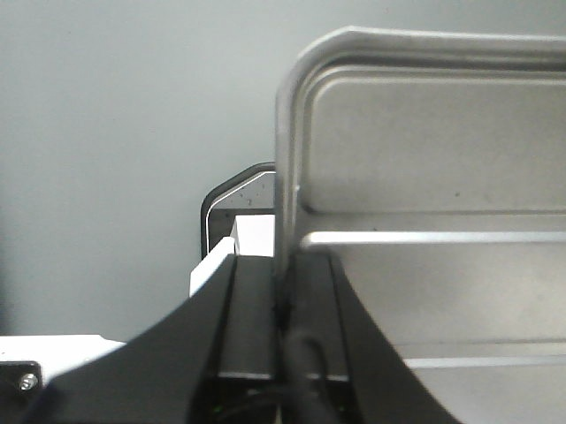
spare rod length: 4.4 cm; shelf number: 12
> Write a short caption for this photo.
A dark gripper reaches in beside a grey, metallic-looking panel with a rounded corner.
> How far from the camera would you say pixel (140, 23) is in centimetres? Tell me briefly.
The camera sees pixel (140, 23) at a depth of 93.2 cm.
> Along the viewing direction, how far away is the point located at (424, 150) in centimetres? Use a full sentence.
From where the picture was taken, the point located at (424, 150) is about 11.0 cm away.
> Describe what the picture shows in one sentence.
A close-up view shows a blurry black gripper at the bottom, a grey panel with raised edges on the right, and a plain grey-blue surface behind them.
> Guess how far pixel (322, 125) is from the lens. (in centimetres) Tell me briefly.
Measured from the camera, pixel (322, 125) is 10.6 cm away.
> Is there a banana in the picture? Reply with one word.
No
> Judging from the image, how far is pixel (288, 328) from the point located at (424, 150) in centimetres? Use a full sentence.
The distance separating pixel (288, 328) and the point located at (424, 150) is roughly 5.5 cm.
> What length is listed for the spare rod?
The spare rod is listed as 4.4 cm long.
